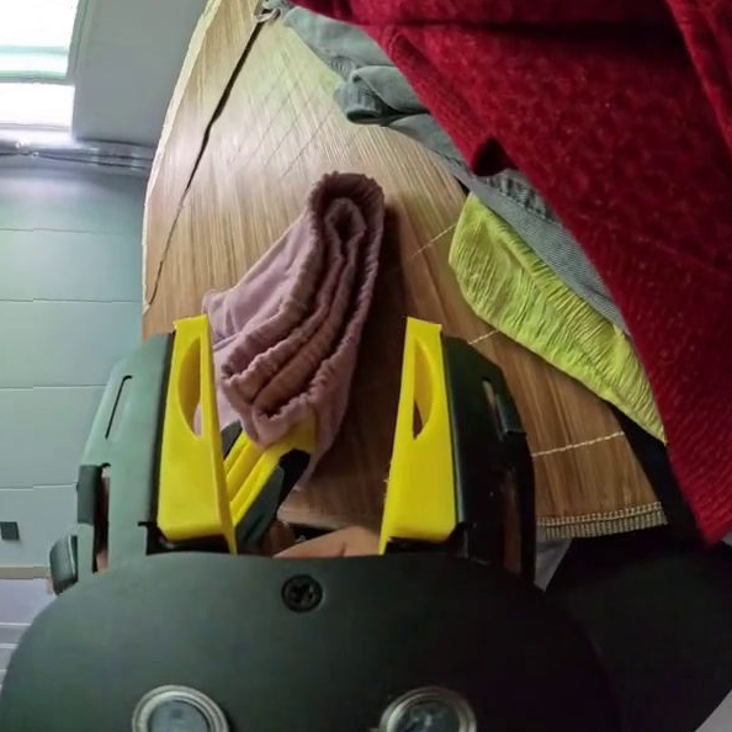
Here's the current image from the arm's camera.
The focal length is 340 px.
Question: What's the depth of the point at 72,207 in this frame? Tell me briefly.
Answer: Measured from the camera, the point at 72,207 is 1.82 meters away.

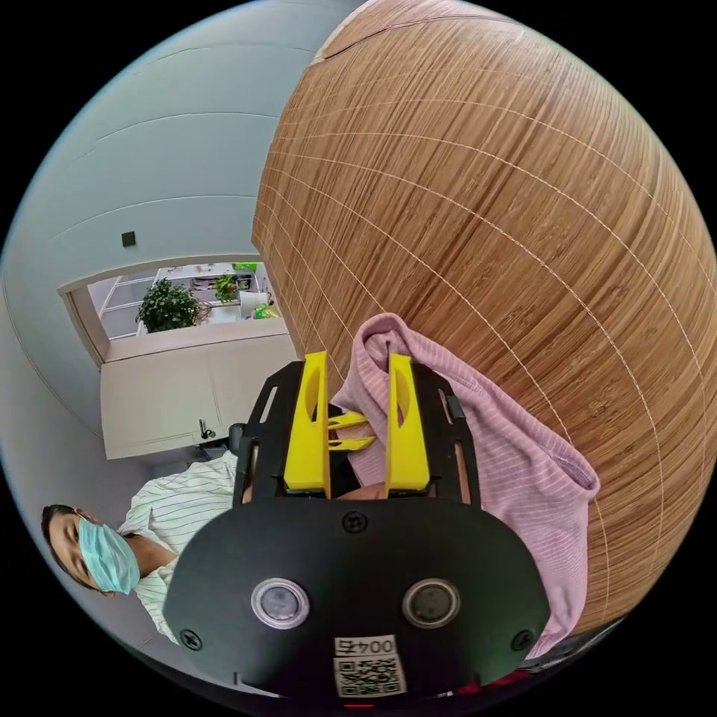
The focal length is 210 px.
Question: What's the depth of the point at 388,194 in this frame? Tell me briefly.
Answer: Measured from the camera, the point at 388,194 is 0.20 meters away.

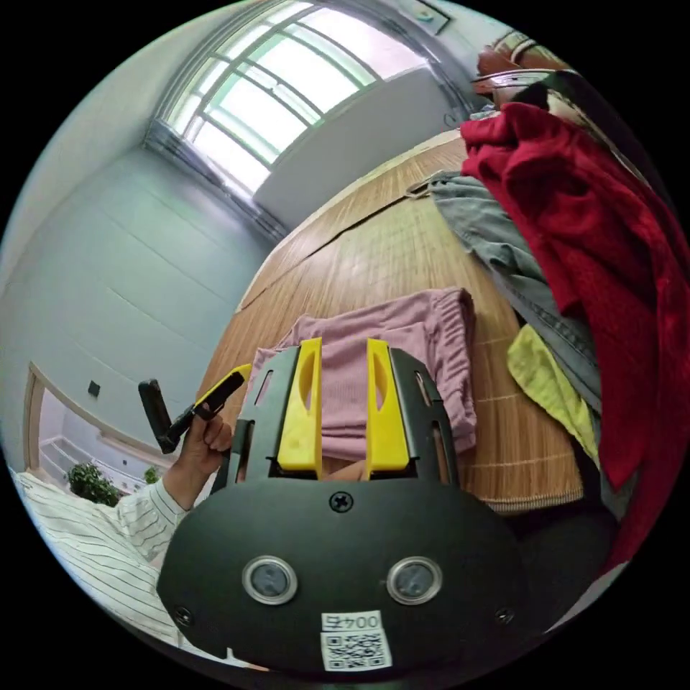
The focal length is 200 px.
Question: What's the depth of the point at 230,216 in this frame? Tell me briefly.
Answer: Measured from the camera, the point at 230,216 is 2.13 meters away.

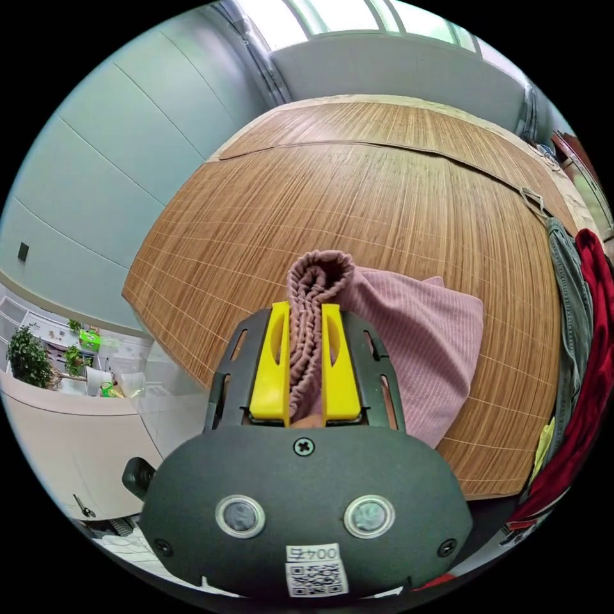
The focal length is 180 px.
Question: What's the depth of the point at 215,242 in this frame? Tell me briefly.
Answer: Measured from the camera, the point at 215,242 is 0.44 meters away.

